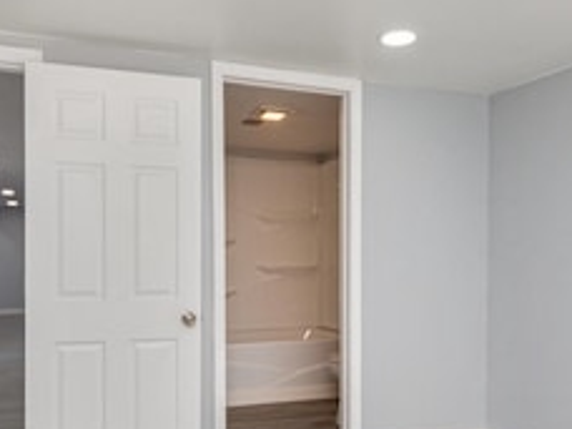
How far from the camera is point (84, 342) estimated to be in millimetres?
2716

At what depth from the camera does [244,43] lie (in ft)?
9.62

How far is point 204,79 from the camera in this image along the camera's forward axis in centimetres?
312

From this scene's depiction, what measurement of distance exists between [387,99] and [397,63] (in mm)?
358

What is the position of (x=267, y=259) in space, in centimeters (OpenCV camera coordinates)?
(-18, 45, 537)

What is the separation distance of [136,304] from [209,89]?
1.17m

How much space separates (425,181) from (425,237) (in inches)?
13.1

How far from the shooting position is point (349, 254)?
3.37 m

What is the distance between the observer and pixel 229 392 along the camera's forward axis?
4.63 m

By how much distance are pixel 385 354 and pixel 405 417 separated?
1.33 ft

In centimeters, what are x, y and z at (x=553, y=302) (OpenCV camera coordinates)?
(146, 50, 322)

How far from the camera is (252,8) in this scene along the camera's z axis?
8.30 ft

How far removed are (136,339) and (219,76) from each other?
1.41 m

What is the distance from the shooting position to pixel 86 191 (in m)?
2.78

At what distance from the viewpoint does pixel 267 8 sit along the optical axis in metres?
2.53

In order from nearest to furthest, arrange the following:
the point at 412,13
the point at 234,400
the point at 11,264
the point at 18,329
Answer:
1. the point at 412,13
2. the point at 234,400
3. the point at 18,329
4. the point at 11,264

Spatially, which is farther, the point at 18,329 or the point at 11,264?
the point at 11,264

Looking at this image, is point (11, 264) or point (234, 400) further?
point (11, 264)

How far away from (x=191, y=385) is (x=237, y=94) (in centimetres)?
182

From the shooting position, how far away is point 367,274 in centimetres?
341

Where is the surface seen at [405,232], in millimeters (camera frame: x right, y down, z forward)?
(705, 129, 3516)

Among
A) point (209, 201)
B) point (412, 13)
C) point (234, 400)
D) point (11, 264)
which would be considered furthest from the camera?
point (11, 264)

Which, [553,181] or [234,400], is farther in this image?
[234,400]
